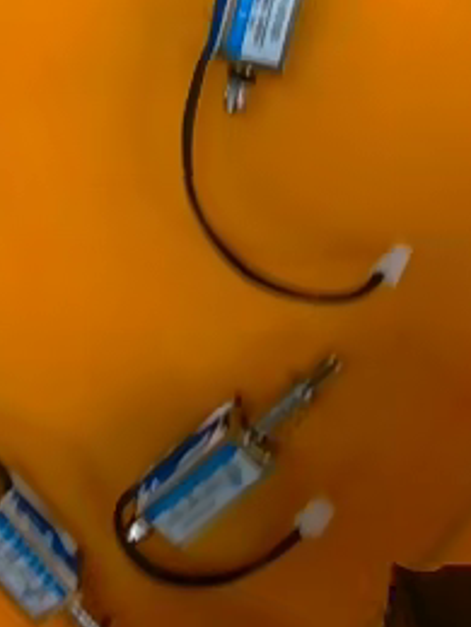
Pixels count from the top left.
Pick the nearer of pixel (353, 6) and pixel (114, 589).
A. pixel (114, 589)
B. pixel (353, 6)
B

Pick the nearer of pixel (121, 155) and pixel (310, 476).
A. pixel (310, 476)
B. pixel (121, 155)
B

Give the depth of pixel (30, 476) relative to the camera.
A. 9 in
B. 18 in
A

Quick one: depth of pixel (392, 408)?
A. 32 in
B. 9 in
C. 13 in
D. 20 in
B

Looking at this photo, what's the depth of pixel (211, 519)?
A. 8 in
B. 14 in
A

